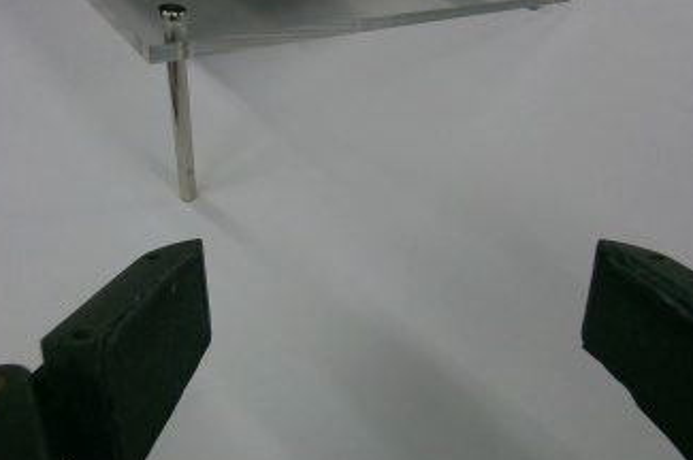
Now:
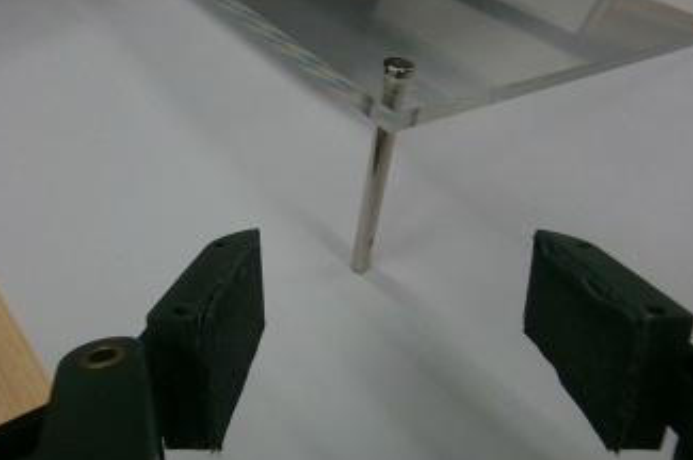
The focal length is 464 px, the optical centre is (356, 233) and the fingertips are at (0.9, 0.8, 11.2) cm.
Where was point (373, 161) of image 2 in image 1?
[172, 96]
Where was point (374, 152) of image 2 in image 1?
[172, 88]
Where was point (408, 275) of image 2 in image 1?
[235, 206]
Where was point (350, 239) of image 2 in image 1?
[174, 169]
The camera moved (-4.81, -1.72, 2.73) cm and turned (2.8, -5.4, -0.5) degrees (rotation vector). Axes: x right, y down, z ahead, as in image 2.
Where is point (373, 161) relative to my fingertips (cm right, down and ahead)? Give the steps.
In image 1: (172, 96)
Lens distortion: small
With the camera's turn undone = (172, 96) rotated by (-2.8, 5.4, 0.5) degrees = (224, 123)
Parallax in x = 224 - 373 = -149 px
Pixels from centre = 224 - 356 = -132 px
Depth = (focal length * move right - pixels from centre * move ahead) / parallax = (464 * (-4.81) - (-132) * 2.73) / (-149) = (-2231.84 - (-360.36)) / (-149) = -1871.48 / (-149) = 12.6 cm
Right of the camera = (x - centre x) * depth / focal length = (373 - 356) * 12.6 / 464 = 0.5 cm
Down from the camera = (y - centre y) * depth / focal length = (161 - 233) * 12.6 / 464 = -2.0 cm
Offset = (right, down, depth) - fingertips = (0.5, -2.0, 12.6) - (0.9, 0.8, 11.2) = (-0.4, -2.8, 1.4) cm
Would the fingertips close on that exact spot? no
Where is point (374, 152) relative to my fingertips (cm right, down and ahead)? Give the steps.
In image 1: (172, 88)
Lens distortion: small
With the camera's turn undone = (172, 88) rotated by (-2.8, 5.4, 0.5) degrees = (224, 115)
Parallax in x = 224 - 374 = -150 px
Pixels from centre = 224 - 356 = -132 px
Depth = (focal length * move right - pixels from centre * move ahead) / parallax = (464 * (-4.81) - (-132) * 2.73) / (-150) = (-2231.84 - (-360.36)) / (-150) = -1871.48 / (-150) = 12.5 cm
Right of the camera = (x - centre x) * depth / focal length = (374 - 356) * 12.5 / 464 = 0.5 cm
Down from the camera = (y - centre y) * depth / focal length = (152 - 233) * 12.5 / 464 = -2.2 cm
Offset = (right, down, depth) - fingertips = (0.5, -2.2, 12.5) - (0.9, 0.8, 11.2) = (-0.4, -3.0, 1.3) cm
Would the fingertips close on that exact spot? no
